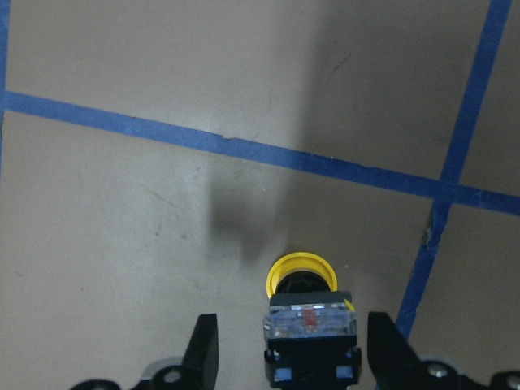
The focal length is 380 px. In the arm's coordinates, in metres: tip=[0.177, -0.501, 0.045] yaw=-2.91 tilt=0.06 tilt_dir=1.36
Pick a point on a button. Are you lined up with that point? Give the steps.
Button: at (302, 276)
Spot straight below the gripper: (291, 331)
Gap right in the image: about 0.006 m
Gap up in the image: about 0.013 m
Image right, in the arm's axes = (cos(yaw), sin(yaw)) = (cos(-2.91), sin(-2.91)) = (-0.973, -0.230)
Image up, in the arm's axes = (-sin(yaw), cos(yaw)) = (0.230, -0.973)
Move = gap right * image right + gap up * image up = 0.006 * (-0.973, -0.230) + 0.013 * (0.230, -0.973) = (-0.003, -0.014) m
Goal = tip + move = (0.177, -0.501) + (-0.003, -0.014) = (0.174, -0.515) m
Distance to move = sqrt((-0.003)^2 + (-0.014)^2) = 0.014 m
Lined up (within 0.02 m)? 0.014 < 0.02, so yes
